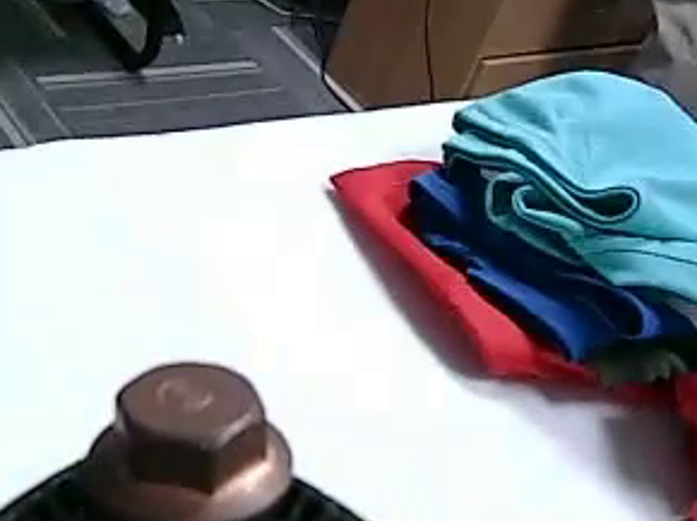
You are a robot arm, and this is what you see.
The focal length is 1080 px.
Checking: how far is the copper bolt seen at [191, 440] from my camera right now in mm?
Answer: 115 mm
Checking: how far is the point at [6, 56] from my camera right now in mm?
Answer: 1892 mm
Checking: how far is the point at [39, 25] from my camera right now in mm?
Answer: 2008 mm
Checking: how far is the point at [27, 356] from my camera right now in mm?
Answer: 396 mm
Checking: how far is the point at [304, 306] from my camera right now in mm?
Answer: 473 mm
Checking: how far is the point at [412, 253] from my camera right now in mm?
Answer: 512 mm
